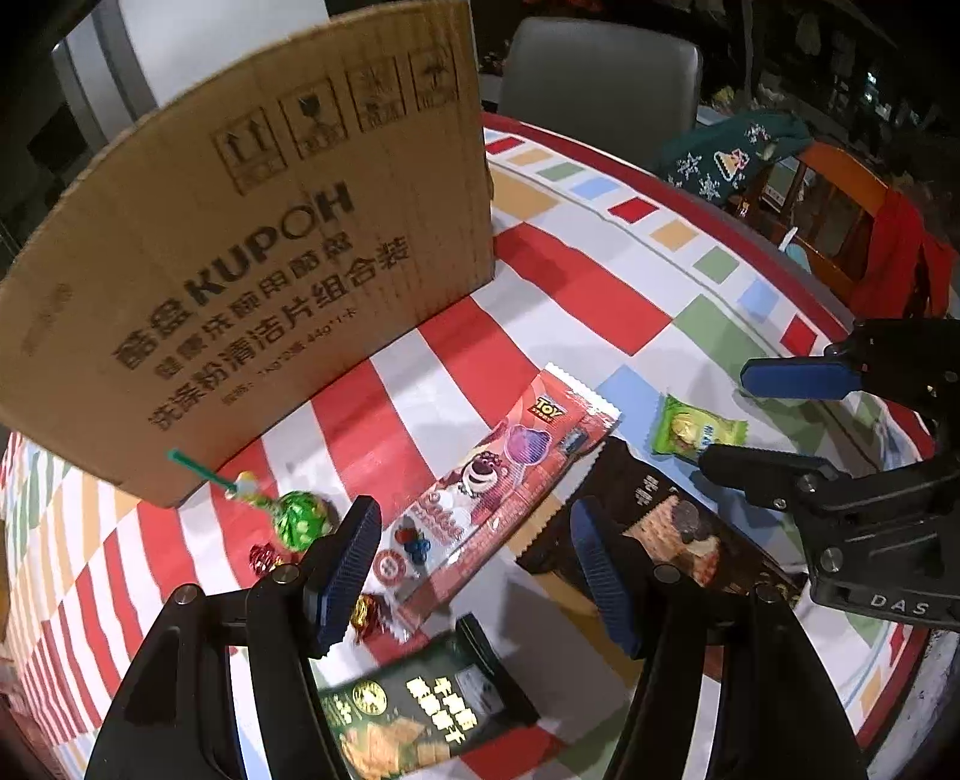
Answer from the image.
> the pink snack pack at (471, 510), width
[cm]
3.3cm
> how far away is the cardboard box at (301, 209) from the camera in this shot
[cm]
9.8cm
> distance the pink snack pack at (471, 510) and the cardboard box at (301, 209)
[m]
0.121m
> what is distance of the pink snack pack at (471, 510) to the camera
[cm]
13.2cm
